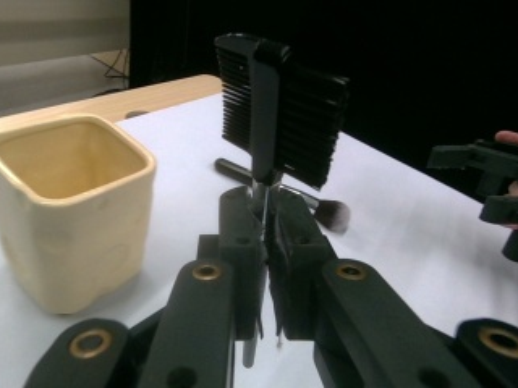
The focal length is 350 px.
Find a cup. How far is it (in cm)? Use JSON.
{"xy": [72, 207], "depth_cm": 17.9}
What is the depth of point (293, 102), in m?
0.079
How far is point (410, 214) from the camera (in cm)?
44.9
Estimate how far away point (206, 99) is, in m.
0.569
